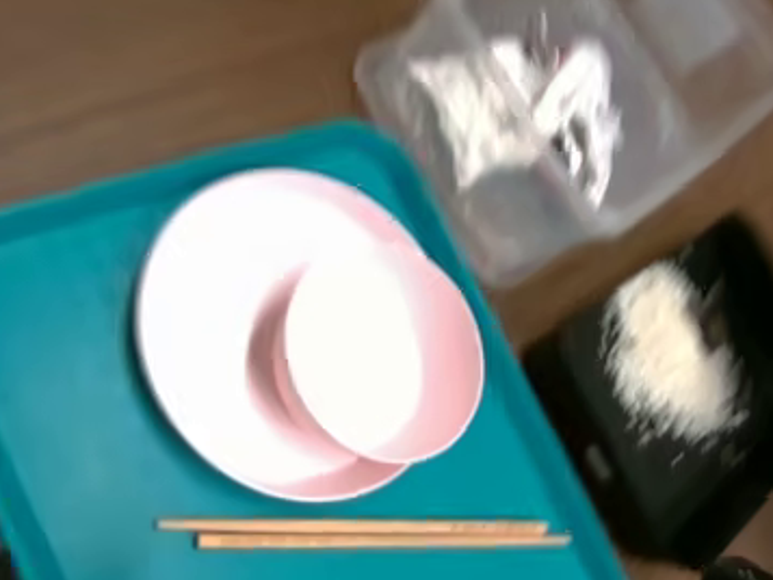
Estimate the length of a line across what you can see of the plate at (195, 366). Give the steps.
True span ≈ 17.9 cm
Edge pixels: (263, 492), (283, 170)
Apparent span = √((283 - 263)² + (492 - 170)²) = 323 px
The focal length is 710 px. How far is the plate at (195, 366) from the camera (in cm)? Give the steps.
Depth = focal length · true span / apparent span = 710 · 17.9 / 323 = 39.3 cm
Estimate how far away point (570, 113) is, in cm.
49.7
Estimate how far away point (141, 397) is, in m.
0.353
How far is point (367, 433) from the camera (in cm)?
37.3
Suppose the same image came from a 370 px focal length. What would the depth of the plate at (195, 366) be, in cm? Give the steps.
Depth = focal length · true span / apparent span = 370 · 17.9 / 323 = 20.5 cm
